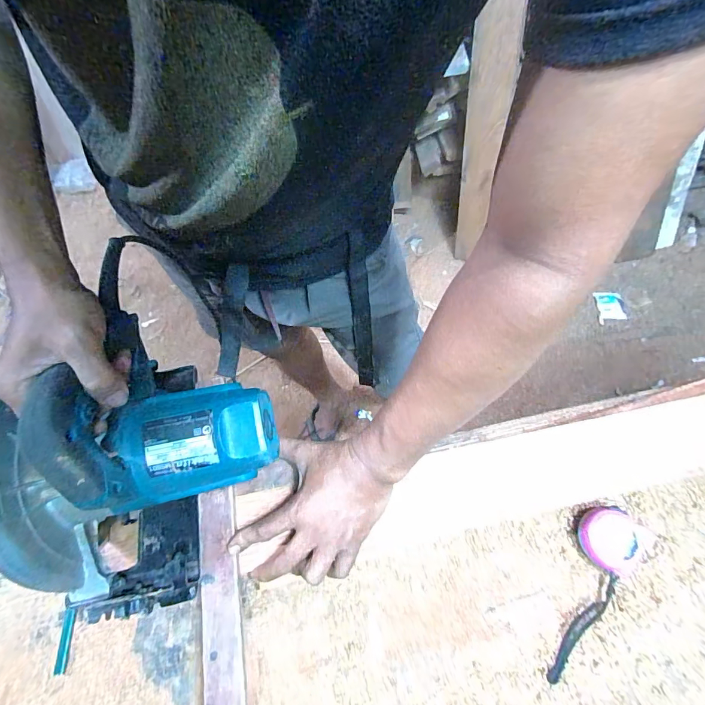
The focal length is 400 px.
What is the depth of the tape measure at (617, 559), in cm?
45.8
